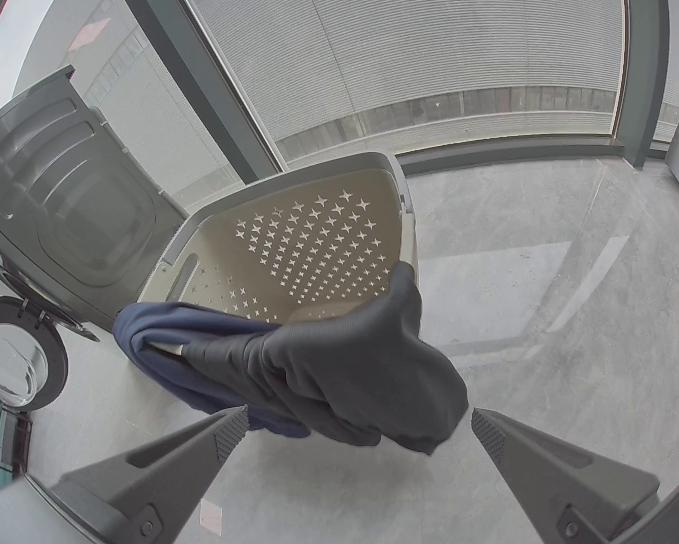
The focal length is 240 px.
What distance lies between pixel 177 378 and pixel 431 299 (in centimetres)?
49.7

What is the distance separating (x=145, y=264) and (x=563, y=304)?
990 millimetres

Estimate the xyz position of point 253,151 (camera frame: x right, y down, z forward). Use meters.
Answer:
(-0.314, -0.436, 0.808)

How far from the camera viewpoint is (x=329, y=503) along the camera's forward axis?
0.330 m

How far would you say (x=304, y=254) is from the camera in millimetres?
466

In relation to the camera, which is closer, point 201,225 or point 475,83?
point 201,225

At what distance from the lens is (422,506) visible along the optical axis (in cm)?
28.0

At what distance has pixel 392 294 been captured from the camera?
14.4 centimetres

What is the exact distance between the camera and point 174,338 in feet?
0.823

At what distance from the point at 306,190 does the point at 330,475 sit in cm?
50.3

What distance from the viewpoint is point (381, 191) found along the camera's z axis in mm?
315

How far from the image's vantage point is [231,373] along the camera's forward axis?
0.713ft

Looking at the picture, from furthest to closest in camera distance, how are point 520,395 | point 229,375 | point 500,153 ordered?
point 500,153 > point 520,395 > point 229,375

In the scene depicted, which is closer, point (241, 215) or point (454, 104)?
point (241, 215)

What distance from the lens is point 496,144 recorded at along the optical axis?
0.734 meters

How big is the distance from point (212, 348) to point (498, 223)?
705 millimetres

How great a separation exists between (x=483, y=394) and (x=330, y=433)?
0.291 metres

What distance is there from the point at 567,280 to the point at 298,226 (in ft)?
1.944

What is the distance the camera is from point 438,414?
0.622 ft

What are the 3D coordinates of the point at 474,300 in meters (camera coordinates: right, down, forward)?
(0.296, 0.059, 0.480)

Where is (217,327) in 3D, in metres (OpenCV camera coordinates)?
(-0.172, 0.076, 0.313)

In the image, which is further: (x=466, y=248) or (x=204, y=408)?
(x=466, y=248)

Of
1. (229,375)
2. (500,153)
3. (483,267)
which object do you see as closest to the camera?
(229,375)
